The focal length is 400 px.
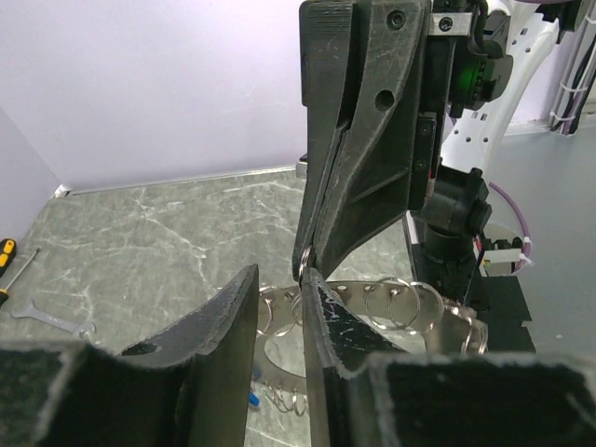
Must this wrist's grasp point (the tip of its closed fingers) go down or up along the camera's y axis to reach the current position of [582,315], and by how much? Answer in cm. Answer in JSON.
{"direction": "down", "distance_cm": 9.0}

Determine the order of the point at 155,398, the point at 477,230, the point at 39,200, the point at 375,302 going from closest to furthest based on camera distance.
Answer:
the point at 155,398 → the point at 375,302 → the point at 477,230 → the point at 39,200

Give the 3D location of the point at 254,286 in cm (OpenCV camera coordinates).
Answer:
(-1.4, 2.0, 12.8)

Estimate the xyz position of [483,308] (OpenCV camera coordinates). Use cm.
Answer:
(23.0, 10.6, 49.6)

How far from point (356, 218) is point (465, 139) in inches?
13.01

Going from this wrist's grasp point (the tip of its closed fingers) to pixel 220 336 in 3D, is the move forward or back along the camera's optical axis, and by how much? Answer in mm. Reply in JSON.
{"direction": "back", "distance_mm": 68}

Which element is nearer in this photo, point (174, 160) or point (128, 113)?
point (128, 113)

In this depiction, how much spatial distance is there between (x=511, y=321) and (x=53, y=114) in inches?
33.00

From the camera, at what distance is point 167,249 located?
673 mm

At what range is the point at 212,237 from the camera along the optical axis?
67.6 centimetres

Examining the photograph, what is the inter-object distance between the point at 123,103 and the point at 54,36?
143mm

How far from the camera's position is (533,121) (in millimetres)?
730

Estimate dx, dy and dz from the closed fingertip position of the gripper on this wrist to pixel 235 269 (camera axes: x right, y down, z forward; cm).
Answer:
(-9.0, 5.2, 46.9)

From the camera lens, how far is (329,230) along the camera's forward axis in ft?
0.527

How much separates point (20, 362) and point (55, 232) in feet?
2.776

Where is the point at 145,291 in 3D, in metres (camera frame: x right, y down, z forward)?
(-0.236, 0.105, 0.620)

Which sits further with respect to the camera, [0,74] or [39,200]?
[39,200]

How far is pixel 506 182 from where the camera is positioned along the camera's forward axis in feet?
2.104

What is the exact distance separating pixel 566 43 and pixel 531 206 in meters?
0.271

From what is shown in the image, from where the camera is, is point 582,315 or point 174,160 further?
point 174,160

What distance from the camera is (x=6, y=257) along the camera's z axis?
0.702 m

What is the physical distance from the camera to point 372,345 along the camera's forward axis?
7.7 cm

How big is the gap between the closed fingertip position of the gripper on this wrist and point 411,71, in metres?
0.107

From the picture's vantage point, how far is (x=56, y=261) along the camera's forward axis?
0.702 meters

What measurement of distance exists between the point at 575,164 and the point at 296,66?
483mm

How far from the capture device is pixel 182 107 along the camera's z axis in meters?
0.740

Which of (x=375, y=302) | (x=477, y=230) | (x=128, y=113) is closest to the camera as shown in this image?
(x=375, y=302)
